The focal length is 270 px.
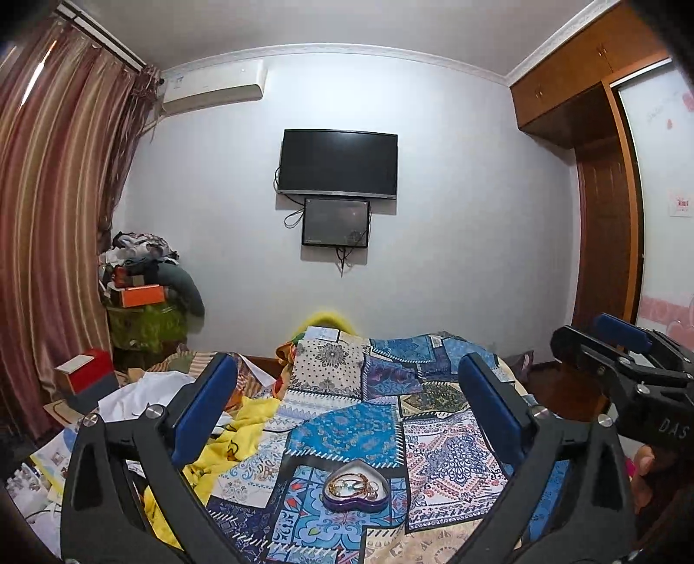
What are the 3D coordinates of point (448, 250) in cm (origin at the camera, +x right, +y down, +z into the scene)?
(66.2, -19.4, 167.3)

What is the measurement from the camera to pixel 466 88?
1.540m

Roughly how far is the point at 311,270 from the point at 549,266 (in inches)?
73.51

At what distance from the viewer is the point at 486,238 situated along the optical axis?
5.485 feet

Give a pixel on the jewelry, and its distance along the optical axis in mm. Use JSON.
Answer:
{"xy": [353, 482], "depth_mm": 328}

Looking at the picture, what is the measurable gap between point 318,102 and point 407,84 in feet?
2.194

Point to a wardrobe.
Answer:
(607, 174)

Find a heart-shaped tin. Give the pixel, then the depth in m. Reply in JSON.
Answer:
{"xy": [334, 503], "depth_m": 0.284}

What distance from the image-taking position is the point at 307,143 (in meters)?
1.501

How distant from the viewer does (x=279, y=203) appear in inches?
63.25

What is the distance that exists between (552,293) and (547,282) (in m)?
0.129

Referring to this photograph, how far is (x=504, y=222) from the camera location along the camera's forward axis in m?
1.663

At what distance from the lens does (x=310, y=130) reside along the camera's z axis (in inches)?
58.77

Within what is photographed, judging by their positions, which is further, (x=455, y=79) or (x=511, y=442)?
(x=455, y=79)

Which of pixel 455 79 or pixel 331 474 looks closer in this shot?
pixel 331 474

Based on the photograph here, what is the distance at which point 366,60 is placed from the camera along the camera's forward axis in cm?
149.5

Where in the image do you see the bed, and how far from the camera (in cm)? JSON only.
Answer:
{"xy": [451, 460], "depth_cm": 34.5}

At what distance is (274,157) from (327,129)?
1.268ft

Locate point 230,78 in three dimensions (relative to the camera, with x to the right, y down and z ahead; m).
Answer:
(-0.831, -1.420, 1.341)

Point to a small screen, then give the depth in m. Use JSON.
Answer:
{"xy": [335, 222], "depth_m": 1.558}

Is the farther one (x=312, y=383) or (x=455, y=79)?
(x=455, y=79)

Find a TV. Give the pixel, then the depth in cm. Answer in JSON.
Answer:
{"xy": [337, 164], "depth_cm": 152.3}

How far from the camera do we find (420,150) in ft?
5.229
